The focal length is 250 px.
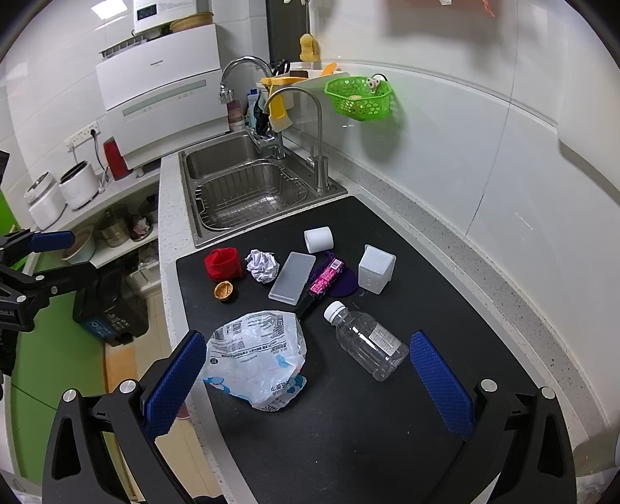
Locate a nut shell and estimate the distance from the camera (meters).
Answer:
(225, 292), 0.405 meters

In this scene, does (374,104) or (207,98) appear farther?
(207,98)

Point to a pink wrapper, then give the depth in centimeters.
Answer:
(327, 276), 39.5 centimeters

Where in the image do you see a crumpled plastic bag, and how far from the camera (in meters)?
(259, 354), 0.292 meters

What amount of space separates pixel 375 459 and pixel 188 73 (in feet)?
4.304

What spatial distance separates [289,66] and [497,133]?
660 millimetres

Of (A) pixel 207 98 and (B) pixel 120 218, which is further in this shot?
(B) pixel 120 218

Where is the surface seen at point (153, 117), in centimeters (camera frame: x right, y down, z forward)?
(-68.1, -60.2, 79.4)

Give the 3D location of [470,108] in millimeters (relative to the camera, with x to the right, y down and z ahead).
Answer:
(258, -237, 283)

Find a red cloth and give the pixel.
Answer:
(223, 264)

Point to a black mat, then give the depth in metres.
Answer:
(427, 282), 0.410 metres

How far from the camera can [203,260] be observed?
469 millimetres

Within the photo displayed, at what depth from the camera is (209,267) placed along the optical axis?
0.399 metres

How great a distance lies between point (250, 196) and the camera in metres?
0.846

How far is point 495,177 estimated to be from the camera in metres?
0.300

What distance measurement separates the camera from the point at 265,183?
0.826 metres

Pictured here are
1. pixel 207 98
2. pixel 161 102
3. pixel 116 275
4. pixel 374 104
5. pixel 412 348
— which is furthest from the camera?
pixel 116 275

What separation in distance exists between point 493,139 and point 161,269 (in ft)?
2.194

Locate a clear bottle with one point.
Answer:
(369,346)

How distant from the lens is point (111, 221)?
110.2cm

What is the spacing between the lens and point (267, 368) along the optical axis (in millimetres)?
272

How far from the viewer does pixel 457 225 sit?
414 mm

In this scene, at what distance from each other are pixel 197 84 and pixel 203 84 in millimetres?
31
